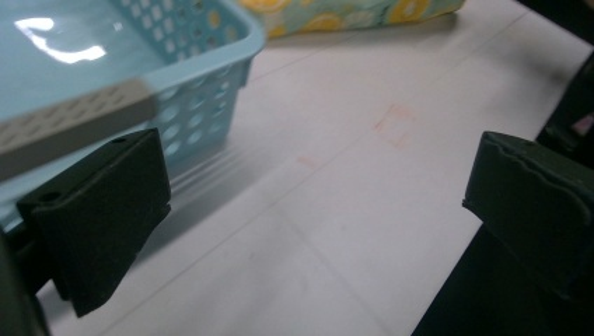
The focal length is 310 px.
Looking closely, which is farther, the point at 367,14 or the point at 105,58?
the point at 367,14

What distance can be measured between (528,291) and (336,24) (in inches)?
10.90

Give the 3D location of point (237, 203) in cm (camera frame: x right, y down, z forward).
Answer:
(-3.7, 2.2, 18.7)

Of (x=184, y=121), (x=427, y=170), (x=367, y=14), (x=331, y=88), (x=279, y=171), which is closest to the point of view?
(x=184, y=121)

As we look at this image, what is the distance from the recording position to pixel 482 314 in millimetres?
189

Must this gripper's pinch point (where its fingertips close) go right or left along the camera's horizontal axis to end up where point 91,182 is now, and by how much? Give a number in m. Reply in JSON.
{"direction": "left", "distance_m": 0.045}

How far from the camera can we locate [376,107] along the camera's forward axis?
0.873 feet

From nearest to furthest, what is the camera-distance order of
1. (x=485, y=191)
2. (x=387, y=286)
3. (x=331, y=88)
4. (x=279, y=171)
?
1. (x=485, y=191)
2. (x=387, y=286)
3. (x=279, y=171)
4. (x=331, y=88)

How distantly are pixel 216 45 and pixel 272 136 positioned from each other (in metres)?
0.074

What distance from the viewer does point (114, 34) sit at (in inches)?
9.13

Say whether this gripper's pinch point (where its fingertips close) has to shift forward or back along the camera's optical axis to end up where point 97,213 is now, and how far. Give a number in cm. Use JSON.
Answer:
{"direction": "back", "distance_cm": 4.7}

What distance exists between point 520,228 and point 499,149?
0.019m

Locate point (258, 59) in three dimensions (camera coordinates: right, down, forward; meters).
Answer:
(-0.033, -0.094, 0.261)

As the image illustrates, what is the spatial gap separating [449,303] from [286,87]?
0.635 ft

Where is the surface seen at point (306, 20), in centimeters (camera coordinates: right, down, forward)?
(0.8, -13.5, 27.6)

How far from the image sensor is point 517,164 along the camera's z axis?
0.070 metres

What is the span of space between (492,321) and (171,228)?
0.667 ft

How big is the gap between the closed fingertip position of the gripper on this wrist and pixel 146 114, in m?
0.065

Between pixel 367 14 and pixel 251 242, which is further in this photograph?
pixel 367 14

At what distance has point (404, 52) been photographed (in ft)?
1.054

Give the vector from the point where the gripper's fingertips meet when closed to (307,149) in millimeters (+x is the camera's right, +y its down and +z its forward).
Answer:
(3, -9, 116)

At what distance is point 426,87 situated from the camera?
0.301 metres

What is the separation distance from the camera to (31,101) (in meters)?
0.185

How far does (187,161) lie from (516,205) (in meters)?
0.173

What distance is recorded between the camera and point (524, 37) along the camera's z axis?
0.427 m

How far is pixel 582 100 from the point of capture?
0.365m

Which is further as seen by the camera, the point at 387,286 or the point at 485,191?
the point at 387,286
